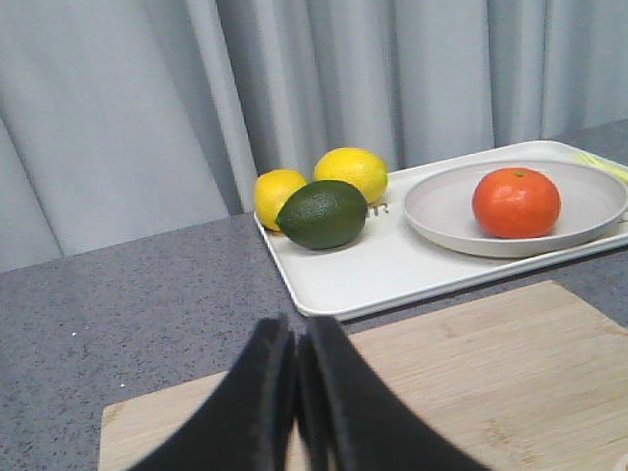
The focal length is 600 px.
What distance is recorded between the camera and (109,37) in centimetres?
59.1

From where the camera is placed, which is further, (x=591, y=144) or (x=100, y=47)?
(x=591, y=144)

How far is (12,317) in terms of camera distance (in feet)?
1.83

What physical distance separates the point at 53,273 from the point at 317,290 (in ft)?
0.99

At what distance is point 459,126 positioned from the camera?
2.496 feet

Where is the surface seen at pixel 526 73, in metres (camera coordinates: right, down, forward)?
(0.262, -0.201, 0.753)

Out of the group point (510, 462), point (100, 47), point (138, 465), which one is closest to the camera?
point (138, 465)

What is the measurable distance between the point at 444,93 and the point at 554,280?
13.14 inches

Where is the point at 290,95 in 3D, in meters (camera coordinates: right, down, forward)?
(-0.027, -0.161, 0.691)

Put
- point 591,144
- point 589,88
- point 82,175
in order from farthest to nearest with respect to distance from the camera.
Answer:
point 589,88 > point 591,144 > point 82,175

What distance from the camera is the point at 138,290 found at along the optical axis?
0.57 m

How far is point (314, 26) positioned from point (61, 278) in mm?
395

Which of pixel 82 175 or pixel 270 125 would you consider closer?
pixel 82 175

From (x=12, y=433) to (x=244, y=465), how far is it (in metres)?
0.41

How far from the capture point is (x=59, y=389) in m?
0.45

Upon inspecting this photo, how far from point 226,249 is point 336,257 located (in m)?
0.12

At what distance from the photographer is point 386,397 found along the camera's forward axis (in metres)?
0.09

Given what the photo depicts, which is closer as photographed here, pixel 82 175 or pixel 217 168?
pixel 82 175

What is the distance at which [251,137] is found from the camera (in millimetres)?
705

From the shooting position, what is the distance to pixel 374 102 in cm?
71.2

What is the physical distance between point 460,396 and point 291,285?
0.20 metres

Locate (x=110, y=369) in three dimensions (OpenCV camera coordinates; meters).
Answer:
(-0.154, 0.101, 0.460)

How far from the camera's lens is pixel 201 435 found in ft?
0.25
